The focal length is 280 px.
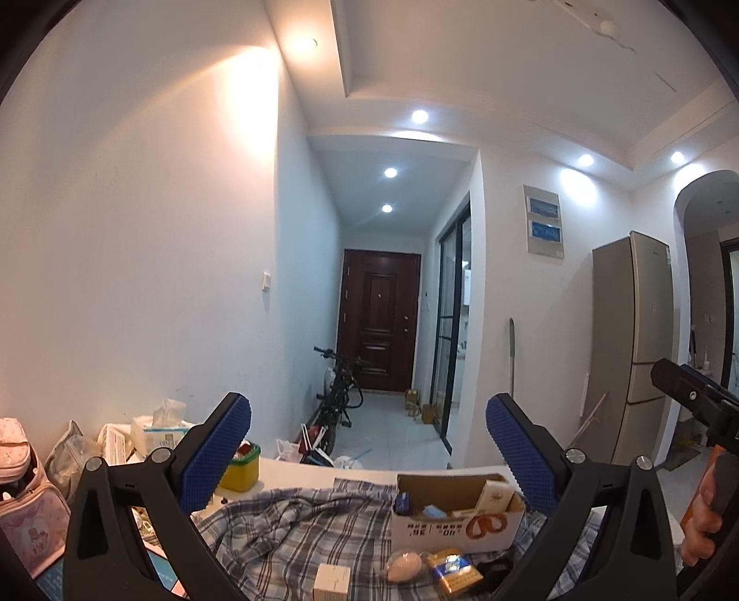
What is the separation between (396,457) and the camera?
7.069ft

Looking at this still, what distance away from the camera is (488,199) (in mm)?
1676

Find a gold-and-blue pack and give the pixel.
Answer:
(455, 570)

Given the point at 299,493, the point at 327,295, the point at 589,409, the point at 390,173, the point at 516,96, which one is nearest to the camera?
the point at 299,493

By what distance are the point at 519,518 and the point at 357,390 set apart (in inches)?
151.69

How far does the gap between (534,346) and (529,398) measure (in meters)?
0.342

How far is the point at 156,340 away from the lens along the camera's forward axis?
0.634 meters

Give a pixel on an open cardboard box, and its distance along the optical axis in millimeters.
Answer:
[455,524], 329 millimeters

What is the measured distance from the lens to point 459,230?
2648 mm

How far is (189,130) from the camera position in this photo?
60.0cm

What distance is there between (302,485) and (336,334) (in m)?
3.867

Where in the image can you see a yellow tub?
[240,469]

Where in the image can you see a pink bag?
(23, 499)

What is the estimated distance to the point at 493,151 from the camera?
168.7 cm

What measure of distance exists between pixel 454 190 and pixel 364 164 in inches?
35.32

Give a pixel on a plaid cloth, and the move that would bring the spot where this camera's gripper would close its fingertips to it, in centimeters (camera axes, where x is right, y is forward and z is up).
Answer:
[295,531], offset (-12.9, 24.3, -34.8)

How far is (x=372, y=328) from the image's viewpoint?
14.311ft

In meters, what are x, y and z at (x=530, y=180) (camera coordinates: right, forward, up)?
(1.176, 1.668, 0.955)

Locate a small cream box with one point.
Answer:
(331, 582)

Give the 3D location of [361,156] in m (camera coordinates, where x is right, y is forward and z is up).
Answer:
(-0.064, 2.131, 1.303)

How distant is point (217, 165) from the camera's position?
2.664 ft

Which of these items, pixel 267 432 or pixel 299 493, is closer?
pixel 299 493

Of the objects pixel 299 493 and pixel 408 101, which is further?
pixel 408 101
